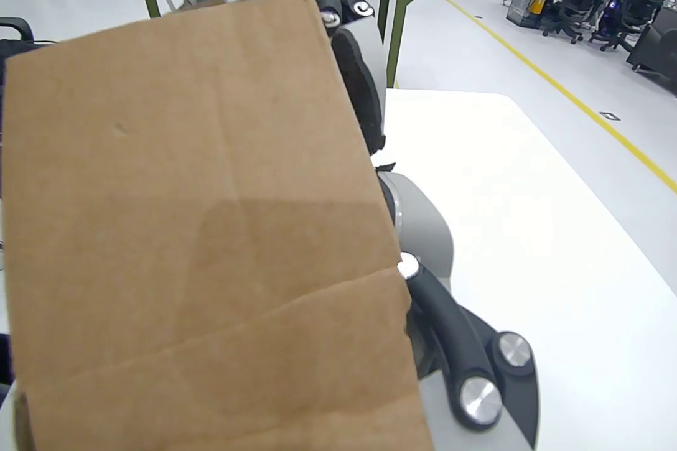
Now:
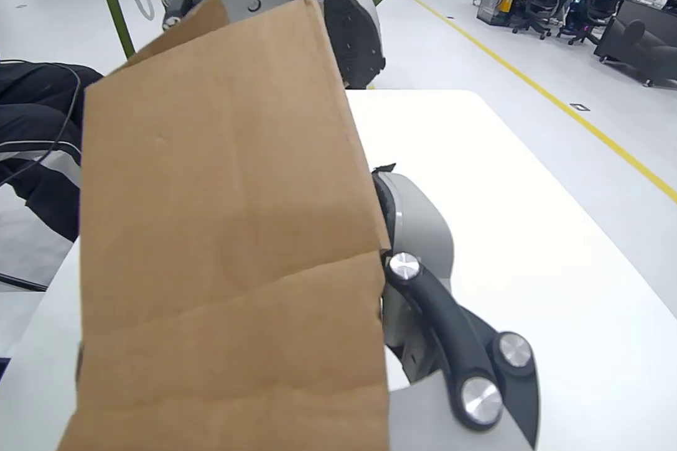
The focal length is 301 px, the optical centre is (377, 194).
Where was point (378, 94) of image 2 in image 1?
[405, 94]
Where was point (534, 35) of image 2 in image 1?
[565, 38]
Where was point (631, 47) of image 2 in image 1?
[667, 57]
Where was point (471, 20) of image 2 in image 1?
[500, 20]
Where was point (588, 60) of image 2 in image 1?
[621, 68]
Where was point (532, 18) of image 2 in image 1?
[564, 21]
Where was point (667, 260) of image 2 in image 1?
out of view
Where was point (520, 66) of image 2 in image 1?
[548, 70]
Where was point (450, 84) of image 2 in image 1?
[475, 86]
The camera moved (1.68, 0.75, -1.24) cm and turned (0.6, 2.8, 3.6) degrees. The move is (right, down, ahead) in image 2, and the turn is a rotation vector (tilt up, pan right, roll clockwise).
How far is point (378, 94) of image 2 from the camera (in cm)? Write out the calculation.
Match in image 1: (405, 94)
Lens distortion: small
With the camera's turn undone = (405, 94) rotated by (-0.6, -2.8, -3.6) degrees = (384, 97)
Parallax in x = 384 - 378 = 6 px, too small to triangulate
Estimated depth: about 58.8 cm
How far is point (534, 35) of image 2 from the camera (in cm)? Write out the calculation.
Match in image 1: (565, 38)
Lens distortion: too large to triangulate
Estimated depth: about 402.1 cm
